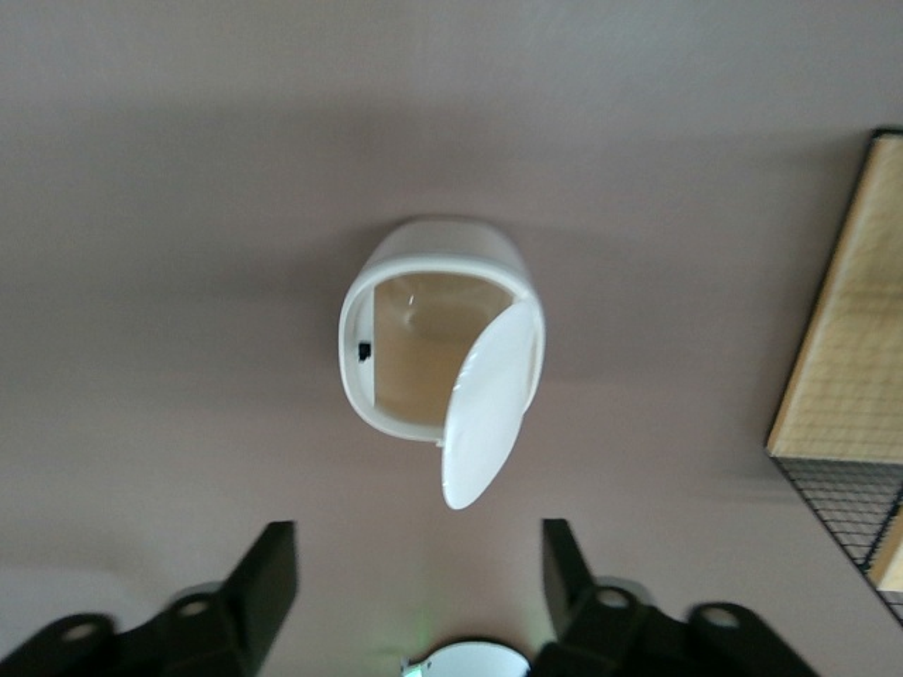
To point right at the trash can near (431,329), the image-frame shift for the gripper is up.
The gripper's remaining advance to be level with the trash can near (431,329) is 34.1 cm.
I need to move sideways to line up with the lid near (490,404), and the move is 2.8 cm to the right.
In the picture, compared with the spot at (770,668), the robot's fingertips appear higher.
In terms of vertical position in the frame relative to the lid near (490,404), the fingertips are further down.
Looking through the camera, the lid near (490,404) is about 32.4 cm away.
